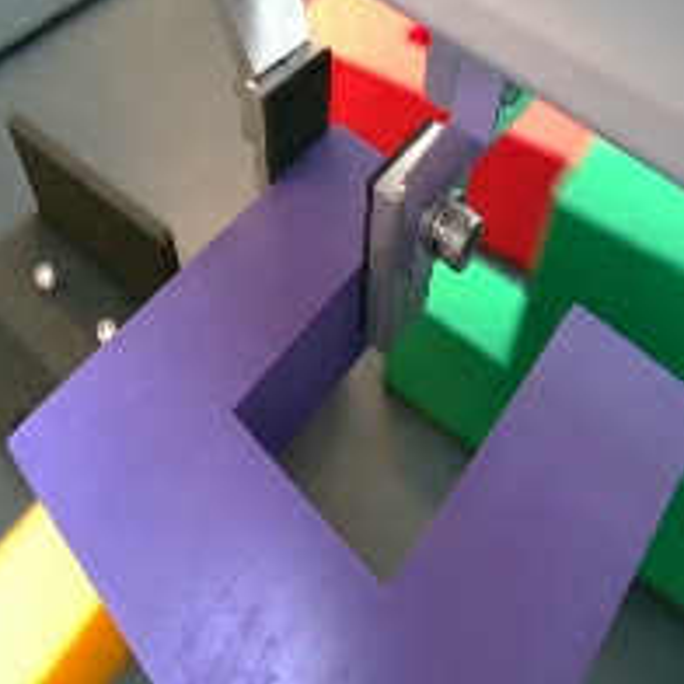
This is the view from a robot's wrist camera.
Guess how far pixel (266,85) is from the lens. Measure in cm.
13.9

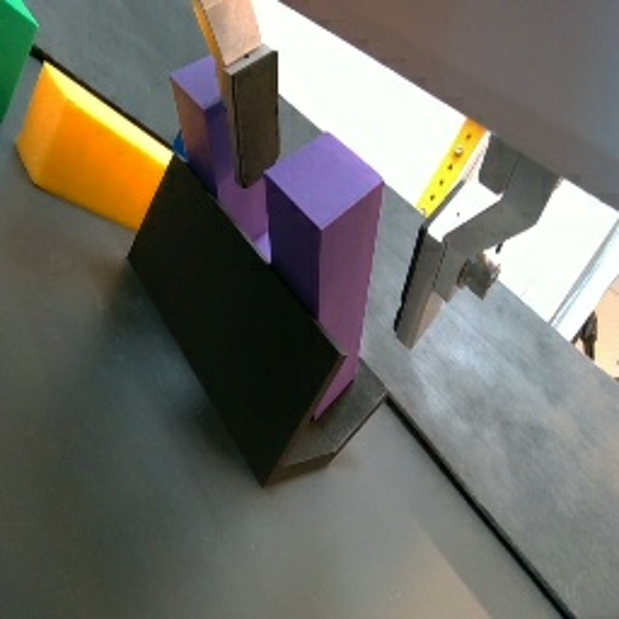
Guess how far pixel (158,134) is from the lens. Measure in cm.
47.3

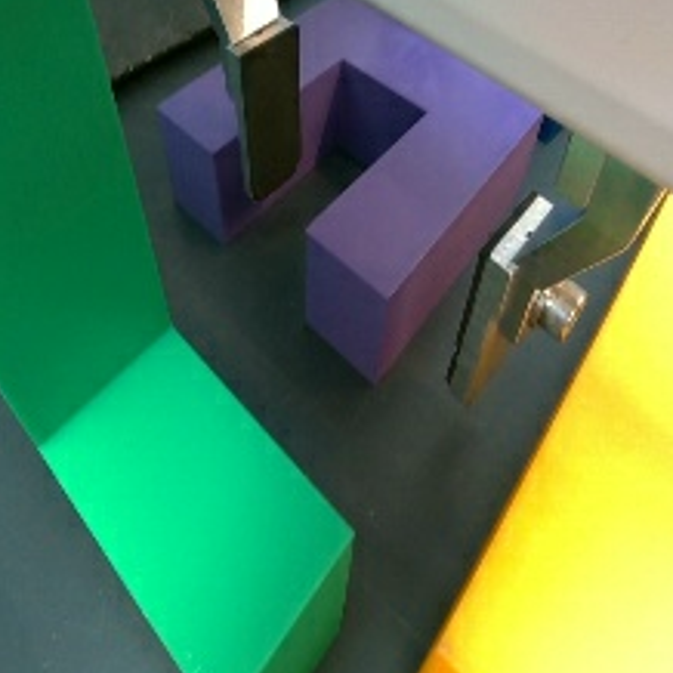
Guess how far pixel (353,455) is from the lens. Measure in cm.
13.9

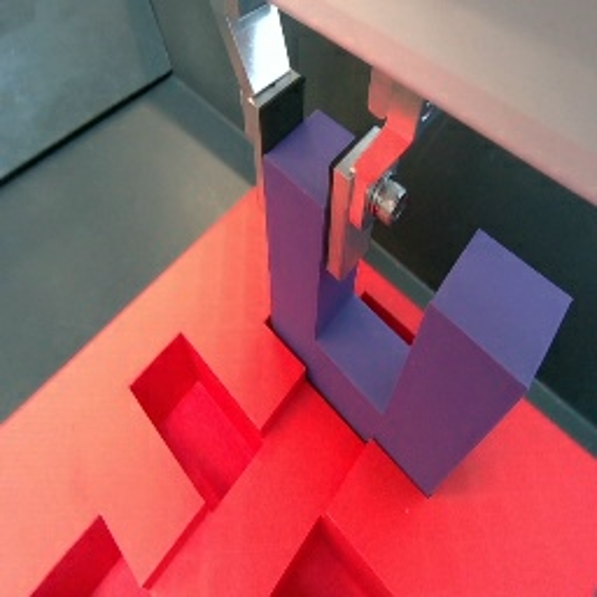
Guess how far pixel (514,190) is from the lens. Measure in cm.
21.7

